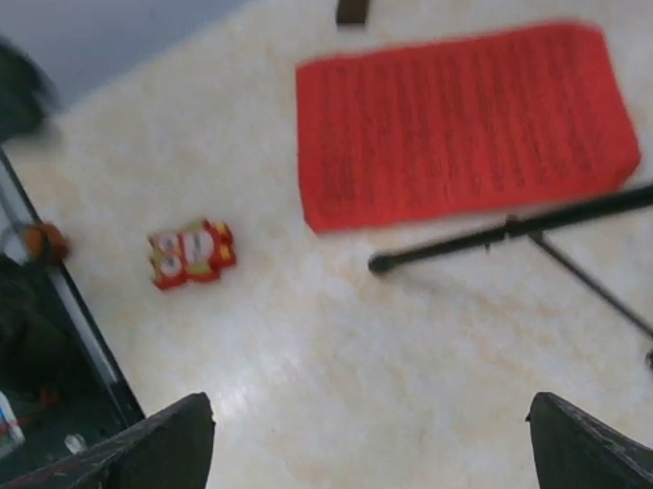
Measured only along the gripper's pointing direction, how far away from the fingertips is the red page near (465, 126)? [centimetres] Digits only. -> 40.7
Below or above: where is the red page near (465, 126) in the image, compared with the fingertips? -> above
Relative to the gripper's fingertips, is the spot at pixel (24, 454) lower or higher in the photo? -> lower
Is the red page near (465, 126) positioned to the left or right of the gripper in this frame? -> right
